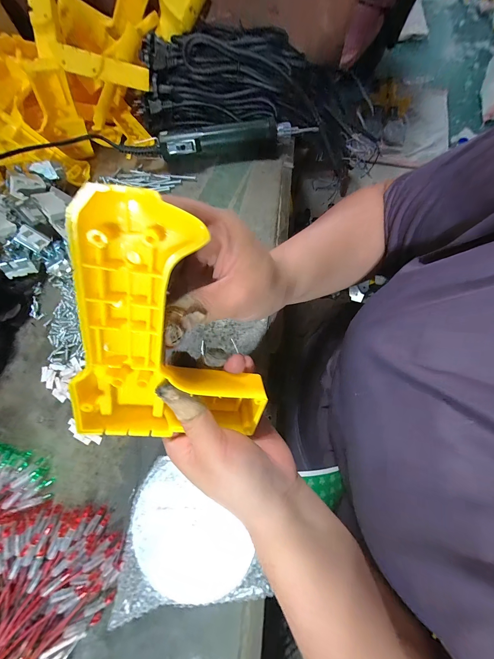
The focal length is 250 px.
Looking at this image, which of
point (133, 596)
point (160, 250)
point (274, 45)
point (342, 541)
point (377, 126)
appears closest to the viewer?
point (160, 250)

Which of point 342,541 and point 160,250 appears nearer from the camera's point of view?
point 160,250

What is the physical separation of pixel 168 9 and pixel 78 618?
0.783 m

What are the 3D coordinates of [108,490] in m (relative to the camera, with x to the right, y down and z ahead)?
(-0.148, 0.173, 0.265)

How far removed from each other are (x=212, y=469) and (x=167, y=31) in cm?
65.1

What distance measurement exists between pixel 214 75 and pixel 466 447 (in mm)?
537

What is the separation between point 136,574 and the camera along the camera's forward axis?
0.215 meters

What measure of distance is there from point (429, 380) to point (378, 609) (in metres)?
0.162

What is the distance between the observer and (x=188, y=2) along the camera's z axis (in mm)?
385

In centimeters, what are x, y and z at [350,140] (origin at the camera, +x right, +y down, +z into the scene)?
(20.9, -38.2, 50.5)

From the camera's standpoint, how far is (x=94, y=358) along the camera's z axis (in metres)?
0.134

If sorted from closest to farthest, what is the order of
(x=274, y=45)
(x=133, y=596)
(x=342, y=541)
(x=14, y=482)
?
1. (x=342, y=541)
2. (x=133, y=596)
3. (x=14, y=482)
4. (x=274, y=45)

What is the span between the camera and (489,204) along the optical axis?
0.594 ft

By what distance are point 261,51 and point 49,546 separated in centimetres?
66.8

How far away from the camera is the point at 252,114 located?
392 millimetres

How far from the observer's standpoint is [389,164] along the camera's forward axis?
4.915 ft

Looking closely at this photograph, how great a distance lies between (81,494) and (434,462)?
32.3 cm

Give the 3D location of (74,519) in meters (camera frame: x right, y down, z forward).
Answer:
(-0.173, 0.190, 0.248)

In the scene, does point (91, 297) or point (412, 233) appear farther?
point (412, 233)

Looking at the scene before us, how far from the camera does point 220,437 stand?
6.31 inches

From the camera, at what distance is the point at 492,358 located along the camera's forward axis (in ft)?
0.496

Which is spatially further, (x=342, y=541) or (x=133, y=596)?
(x=133, y=596)

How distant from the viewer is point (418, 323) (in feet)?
0.607
